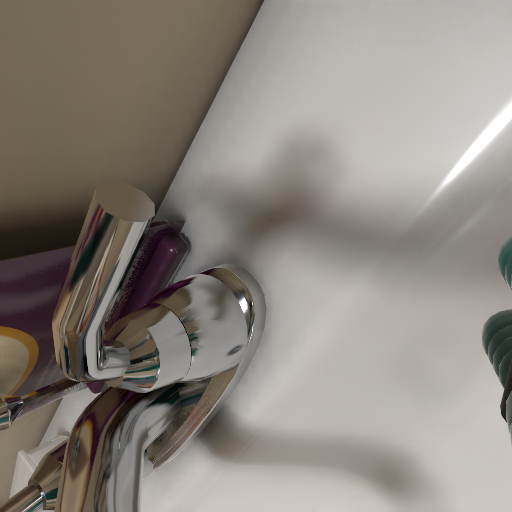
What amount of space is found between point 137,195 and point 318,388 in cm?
14.2

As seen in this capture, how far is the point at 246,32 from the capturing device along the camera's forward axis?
19.6cm

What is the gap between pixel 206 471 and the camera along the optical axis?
0.861ft

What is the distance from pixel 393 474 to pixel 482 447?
0.058m

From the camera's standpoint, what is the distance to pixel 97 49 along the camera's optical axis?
0.507 feet

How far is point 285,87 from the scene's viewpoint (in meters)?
0.189

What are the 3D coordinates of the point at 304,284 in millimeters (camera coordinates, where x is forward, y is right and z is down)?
(201, 20, 12)

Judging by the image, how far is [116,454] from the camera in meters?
0.195

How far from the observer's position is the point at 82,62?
15.4 cm

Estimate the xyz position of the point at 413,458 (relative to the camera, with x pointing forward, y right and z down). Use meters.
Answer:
(0.279, 0.090, 0.116)

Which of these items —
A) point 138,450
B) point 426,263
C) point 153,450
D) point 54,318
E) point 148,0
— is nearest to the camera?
point 54,318

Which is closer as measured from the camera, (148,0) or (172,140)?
(148,0)

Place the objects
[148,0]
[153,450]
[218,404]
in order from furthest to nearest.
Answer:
[153,450] → [218,404] → [148,0]

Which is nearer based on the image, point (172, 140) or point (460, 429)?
point (172, 140)

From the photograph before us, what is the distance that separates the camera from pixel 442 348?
8.62 inches

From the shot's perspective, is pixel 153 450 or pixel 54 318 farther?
pixel 153 450

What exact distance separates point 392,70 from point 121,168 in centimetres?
11.3

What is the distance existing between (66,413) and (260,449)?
0.513 feet

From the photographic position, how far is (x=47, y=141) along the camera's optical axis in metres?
0.168

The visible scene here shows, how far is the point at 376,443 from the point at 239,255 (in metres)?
0.142

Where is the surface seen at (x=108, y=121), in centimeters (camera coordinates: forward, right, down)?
(18.0, -5.5, -5.0)

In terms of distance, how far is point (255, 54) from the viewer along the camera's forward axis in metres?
0.195
